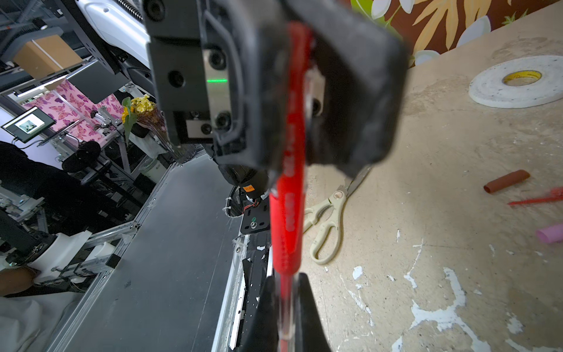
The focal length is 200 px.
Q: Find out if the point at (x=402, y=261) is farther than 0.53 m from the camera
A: No.
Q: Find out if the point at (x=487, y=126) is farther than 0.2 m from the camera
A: Yes.
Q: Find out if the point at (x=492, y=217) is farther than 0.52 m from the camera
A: No.
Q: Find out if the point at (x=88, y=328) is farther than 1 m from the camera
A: No.
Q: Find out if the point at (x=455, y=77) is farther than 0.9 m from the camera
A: No.
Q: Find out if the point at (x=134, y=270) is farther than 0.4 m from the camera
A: Yes.
